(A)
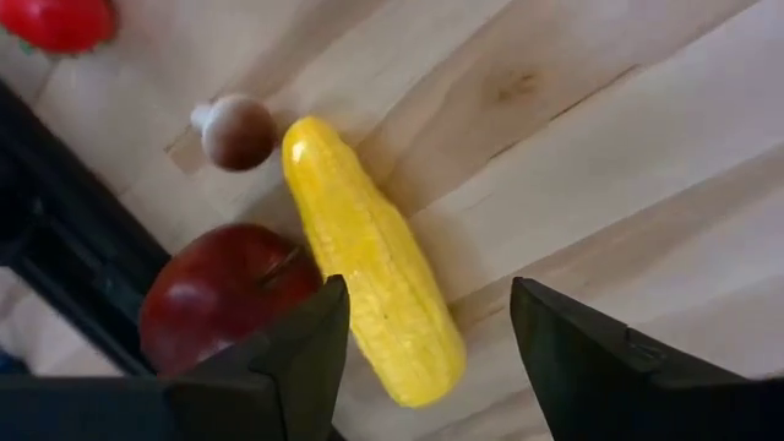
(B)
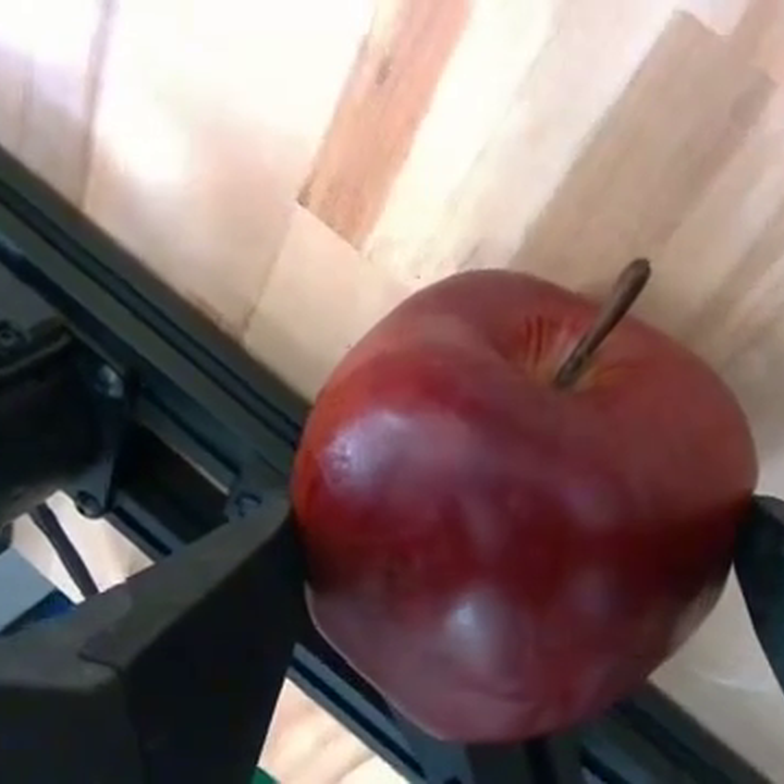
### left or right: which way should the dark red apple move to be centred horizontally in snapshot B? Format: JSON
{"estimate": "left"}

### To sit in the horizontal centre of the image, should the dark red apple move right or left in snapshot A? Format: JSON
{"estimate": "right"}

